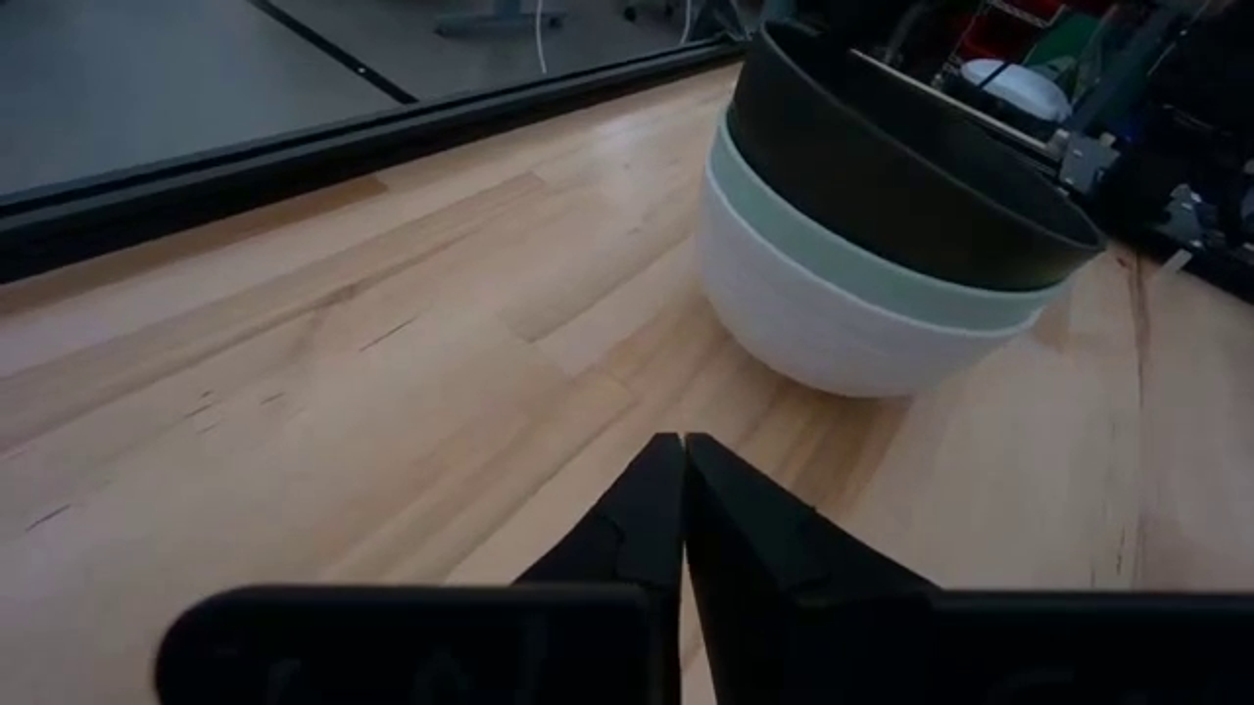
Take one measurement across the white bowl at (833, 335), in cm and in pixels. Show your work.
Physical size ≈ 10.5 cm
Edges: (698, 251), (962, 367)
Size in the image = sqrt((962 - 698)^2 + (367 - 251)^2) = 288 px
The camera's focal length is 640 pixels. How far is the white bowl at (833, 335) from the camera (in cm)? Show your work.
Distance from the camera = focal length * physical size / size in the image = 640 * 10.5 / 288 = 23.3 cm
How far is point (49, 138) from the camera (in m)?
1.722
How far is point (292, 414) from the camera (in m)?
0.206
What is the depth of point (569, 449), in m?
0.228
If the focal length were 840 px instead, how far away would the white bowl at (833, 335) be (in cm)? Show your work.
Distance from the camera = focal length * physical size / size in the image = 840 * 10.5 / 288 = 30.6 cm
